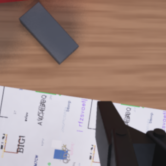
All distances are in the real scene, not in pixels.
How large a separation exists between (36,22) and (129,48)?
100 mm

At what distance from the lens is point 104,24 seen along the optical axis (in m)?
0.224

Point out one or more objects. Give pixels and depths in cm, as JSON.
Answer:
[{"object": "block", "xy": [48, 32], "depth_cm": 20.0}]

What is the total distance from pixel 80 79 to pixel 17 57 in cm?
6.7

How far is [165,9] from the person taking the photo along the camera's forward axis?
0.772ft

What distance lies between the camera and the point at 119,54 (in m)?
0.226

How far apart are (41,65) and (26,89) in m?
0.028

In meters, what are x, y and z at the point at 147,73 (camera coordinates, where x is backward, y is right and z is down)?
(-0.230, 0.069, -0.010)

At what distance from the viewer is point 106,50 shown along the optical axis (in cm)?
22.4

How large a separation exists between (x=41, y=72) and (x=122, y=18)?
103 millimetres

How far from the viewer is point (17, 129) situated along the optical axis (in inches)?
8.16

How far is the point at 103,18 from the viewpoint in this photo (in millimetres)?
224

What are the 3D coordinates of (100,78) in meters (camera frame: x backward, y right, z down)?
(-0.222, 0.018, -0.005)

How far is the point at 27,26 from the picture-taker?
0.197 m

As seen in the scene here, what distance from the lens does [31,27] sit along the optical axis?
0.198 m
